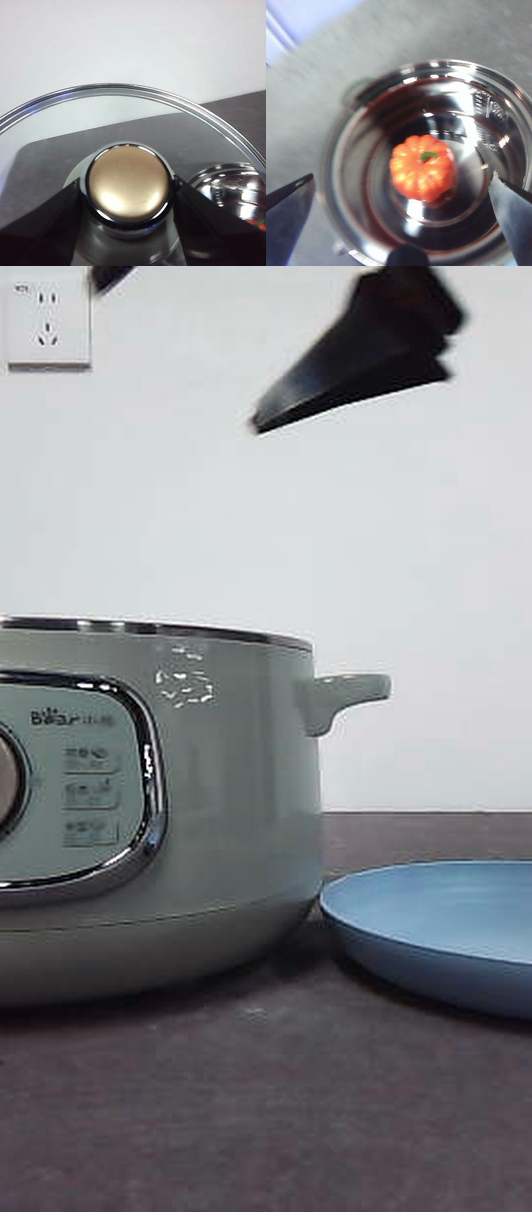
Tell me the distance from the camera to the lid seen at [112, 94]. Measure in inches. Leave out the unit.
8.1
Between the spot at pixel [144, 232] and the spot at pixel [71, 168], which is nearer the lens?
spot at pixel [144, 232]
Distance from the lid seen at [112, 94] to the spot at pixel [144, 232]? Measure in inches. Leave out the unit.
5.0
Distance of the spot at pixel [127, 193] from the lens? Measure in inches. Leave out the unit.
4.1
Checking: how far is the spot at pixel [214, 187] from my camera right now? Measure in inches. Leave out the unit.
17.9
